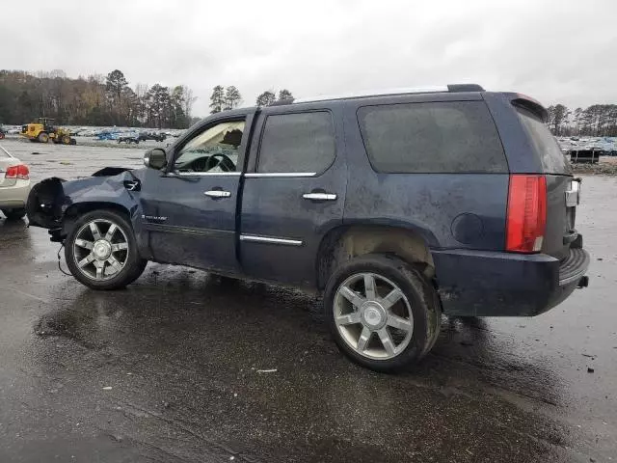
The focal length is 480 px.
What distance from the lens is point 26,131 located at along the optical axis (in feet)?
174

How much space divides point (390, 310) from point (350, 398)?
67 centimetres

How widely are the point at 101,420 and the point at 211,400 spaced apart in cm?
61

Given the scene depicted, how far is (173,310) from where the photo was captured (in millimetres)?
4449

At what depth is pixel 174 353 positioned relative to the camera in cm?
353

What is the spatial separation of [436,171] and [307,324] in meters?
1.84

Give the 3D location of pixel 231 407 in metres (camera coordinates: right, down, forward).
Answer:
(-0.45, 1.04, 2.82)

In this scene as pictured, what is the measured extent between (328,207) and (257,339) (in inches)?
48.5

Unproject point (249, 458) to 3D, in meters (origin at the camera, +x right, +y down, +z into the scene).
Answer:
(-0.29, 1.12, 2.36)

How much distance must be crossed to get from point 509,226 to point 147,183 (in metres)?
3.27

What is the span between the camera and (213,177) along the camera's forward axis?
4105mm

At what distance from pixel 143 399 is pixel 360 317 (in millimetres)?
1495

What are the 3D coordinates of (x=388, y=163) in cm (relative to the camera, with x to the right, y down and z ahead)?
(54, -46, 326)

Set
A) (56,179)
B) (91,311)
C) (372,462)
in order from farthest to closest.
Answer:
1. (56,179)
2. (91,311)
3. (372,462)

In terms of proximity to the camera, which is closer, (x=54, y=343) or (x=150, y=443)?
(x=150, y=443)

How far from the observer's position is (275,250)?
3.74 meters

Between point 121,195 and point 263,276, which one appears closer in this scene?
point 263,276

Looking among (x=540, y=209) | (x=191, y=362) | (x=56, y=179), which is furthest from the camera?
(x=56, y=179)

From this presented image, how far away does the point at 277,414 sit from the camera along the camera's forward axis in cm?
276

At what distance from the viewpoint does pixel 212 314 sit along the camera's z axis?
4.36m

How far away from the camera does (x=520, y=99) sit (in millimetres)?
3090

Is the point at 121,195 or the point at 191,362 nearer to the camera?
the point at 191,362

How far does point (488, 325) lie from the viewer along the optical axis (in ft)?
14.0
